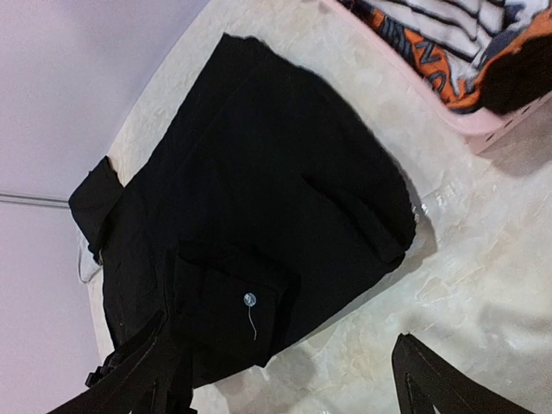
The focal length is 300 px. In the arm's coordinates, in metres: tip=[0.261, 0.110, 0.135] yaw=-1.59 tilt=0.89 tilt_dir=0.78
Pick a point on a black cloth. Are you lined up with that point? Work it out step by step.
Black cloth: pixel (272, 196)
Going straight down, the gripper lands at: (400, 298)
Error right in the image ≈ -0.111 m
Error up in the image ≈ 0.086 m
Image right, in the arm's axes = (cos(yaw), sin(yaw)) = (cos(-1.59), sin(-1.59)) = (-0.019, -1.000)
Image up, in the arm's axes = (-sin(yaw), cos(yaw)) = (1.000, -0.019)
Move = error right × image right + error up × image up = -0.111 × (-0.019, -1.000) + 0.086 × (1.000, -0.019) = (0.088, 0.109) m
Target = tip + move = (0.261, 0.110) + (0.088, 0.109) = (0.349, 0.219) m
Length of the move = √(0.088² + 0.109²) = 0.140 m
Lined up (within 0.02 m)? 0.140 ≥ 0.02, so no
